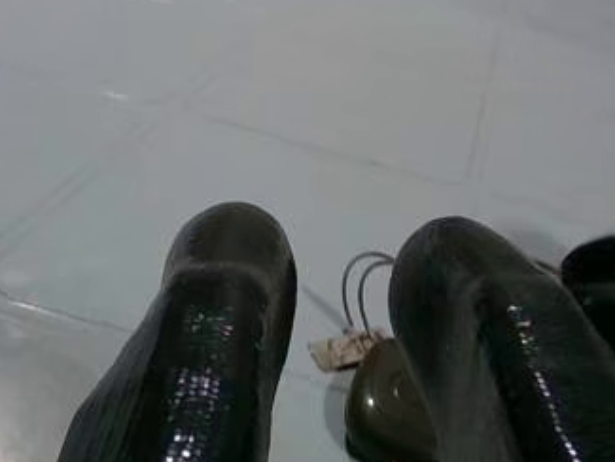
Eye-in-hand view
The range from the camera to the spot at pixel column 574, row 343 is 0.070m.
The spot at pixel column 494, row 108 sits 0.337m from the camera.
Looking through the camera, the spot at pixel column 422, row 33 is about 0.411m away.
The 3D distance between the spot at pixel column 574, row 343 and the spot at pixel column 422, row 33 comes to 0.363m.
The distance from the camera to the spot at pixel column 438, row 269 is 0.090m.
